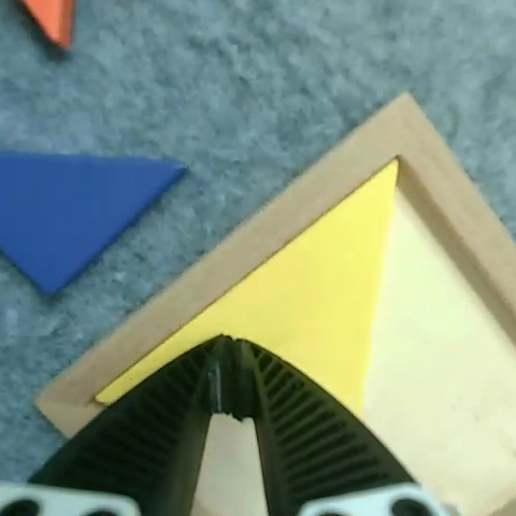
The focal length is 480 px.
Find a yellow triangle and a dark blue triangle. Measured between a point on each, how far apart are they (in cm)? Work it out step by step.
Yellow triangle: at (304, 305), depth ~ 12.0 cm
Dark blue triangle: at (51, 210), depth ~ 11.3 cm
Gap in the image plane ~ 6.4 cm
Depth gap = 12.0 - 11.3 = 0.7 cm
Distance = sqrt(gap in the image plane**2 + depth gap**2) = sqrt(6.4**2 + 0.7**2) = 6.4 cm
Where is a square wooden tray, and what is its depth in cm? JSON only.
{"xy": [485, 430], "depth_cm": 13.5}
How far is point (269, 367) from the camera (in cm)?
10.9
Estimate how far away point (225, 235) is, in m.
0.124
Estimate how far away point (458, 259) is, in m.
0.121
